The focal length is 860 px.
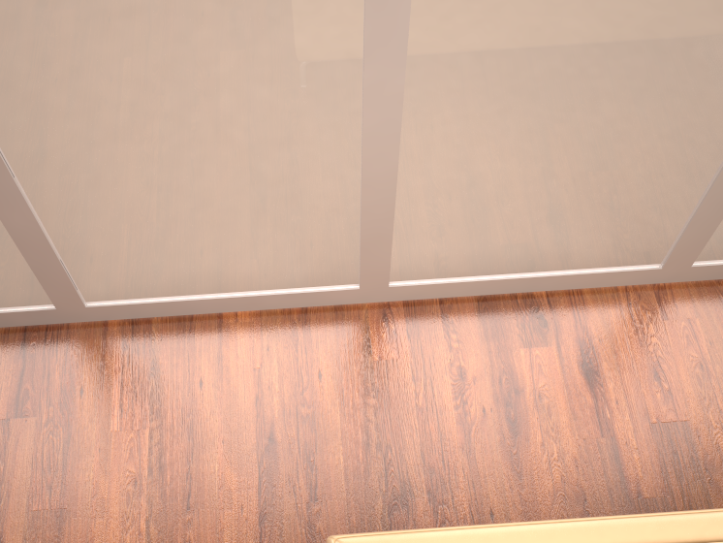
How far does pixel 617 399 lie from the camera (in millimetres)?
2813

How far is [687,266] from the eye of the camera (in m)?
2.93

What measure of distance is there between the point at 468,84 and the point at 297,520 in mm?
1380

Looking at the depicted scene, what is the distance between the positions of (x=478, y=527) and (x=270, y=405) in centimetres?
113

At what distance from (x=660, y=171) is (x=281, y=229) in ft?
3.59

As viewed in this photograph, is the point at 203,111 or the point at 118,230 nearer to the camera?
the point at 203,111

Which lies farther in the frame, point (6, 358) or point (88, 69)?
point (6, 358)

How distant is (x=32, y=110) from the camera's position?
205cm

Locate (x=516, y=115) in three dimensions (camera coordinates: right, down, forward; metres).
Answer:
(0.39, -0.39, 2.22)

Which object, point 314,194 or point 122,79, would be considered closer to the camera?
point 122,79

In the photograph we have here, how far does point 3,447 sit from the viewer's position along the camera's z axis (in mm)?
2695

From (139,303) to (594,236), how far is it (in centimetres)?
150

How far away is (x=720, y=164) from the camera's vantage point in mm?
2475

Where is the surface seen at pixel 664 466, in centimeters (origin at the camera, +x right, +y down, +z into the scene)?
(95, 61, 269)

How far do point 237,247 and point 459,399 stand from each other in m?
0.88

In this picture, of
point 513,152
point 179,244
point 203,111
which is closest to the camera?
point 203,111

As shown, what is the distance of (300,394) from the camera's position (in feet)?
9.21

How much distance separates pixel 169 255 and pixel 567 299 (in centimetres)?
137

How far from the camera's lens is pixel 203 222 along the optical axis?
8.18 ft

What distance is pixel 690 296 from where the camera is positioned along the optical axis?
3021 mm

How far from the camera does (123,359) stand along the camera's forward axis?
2.87 meters

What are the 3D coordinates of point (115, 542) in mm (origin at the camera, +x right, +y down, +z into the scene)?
(-753, 829, 2539)

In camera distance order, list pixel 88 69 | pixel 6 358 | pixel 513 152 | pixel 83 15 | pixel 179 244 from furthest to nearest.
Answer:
pixel 6 358 > pixel 179 244 > pixel 513 152 > pixel 88 69 > pixel 83 15
